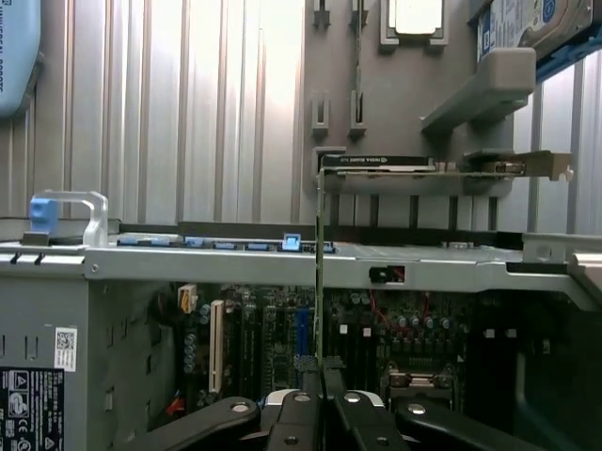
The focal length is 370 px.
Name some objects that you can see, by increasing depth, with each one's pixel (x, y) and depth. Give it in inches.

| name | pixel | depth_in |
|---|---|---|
| light blue plastic object | [43, 212] | 8.6 |
| gray plastic holder | [501, 85] | 9.0 |
| light blue plastic object | [263, 247] | 9.2 |
| light blue plastic object | [292, 242] | 9.6 |
| hard drive | [547, 26] | 10.0 |
| gray plastic holder | [388, 41] | 13.9 |
| gray plastic holder | [321, 104] | 14.0 |
| computer motherboard | [252, 342] | 14.2 |

